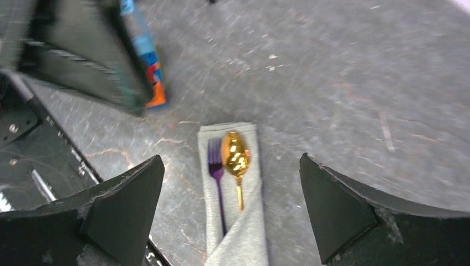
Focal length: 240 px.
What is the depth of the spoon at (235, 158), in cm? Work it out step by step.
Real size ≈ 11.2 cm
Edges: (231, 131), (243, 208)
Size in the image = √((243 - 231)² + (208 - 131)²) = 78 px
Depth = focal length × real size / size in the image = 240 × 11.2 / 78 = 34.5 cm
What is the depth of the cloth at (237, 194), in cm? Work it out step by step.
Real size ≈ 8.2 cm
Edges: (204, 197), (261, 193)
Size in the image = √((261 - 204)² + (197 - 193)²) = 57 px
Depth = focal length × real size / size in the image = 240 × 8.2 / 57 = 34.5 cm
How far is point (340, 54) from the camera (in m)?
0.439
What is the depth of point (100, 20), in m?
0.156
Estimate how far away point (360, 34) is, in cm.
45.1
